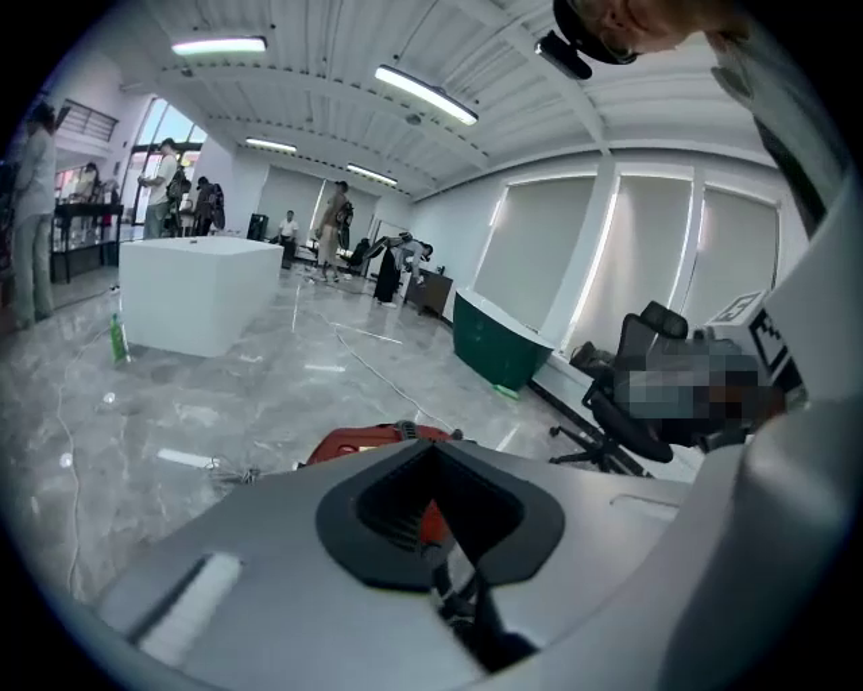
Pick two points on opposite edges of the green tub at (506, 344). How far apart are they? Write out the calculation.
Actual size ≈ 97.5 cm
Edge pixels: (453, 316), (534, 372)
Apparent size = √((534 − 453)² + (372 − 316)²) = 98 px
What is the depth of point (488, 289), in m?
2.99
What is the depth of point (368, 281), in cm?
547.4
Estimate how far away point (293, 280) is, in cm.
296.9
